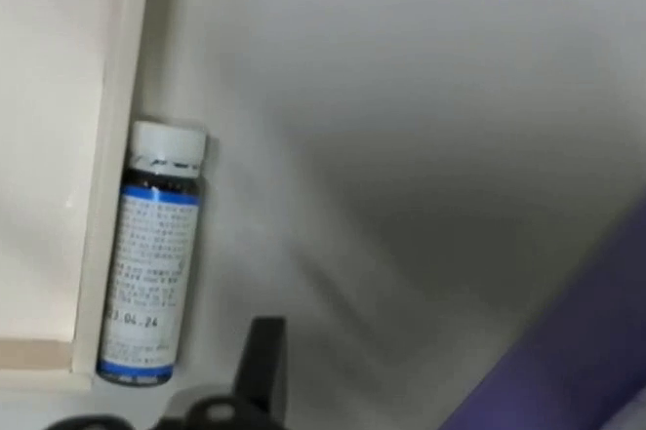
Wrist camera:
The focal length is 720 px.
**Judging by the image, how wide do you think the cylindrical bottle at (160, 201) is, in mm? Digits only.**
23

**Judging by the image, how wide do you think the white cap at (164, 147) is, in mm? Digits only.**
15

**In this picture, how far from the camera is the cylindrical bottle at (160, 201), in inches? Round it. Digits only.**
8

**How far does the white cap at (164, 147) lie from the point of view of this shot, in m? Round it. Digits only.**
0.21

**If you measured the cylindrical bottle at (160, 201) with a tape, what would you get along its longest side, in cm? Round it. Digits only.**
8

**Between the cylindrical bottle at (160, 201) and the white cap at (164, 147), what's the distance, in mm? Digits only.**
16

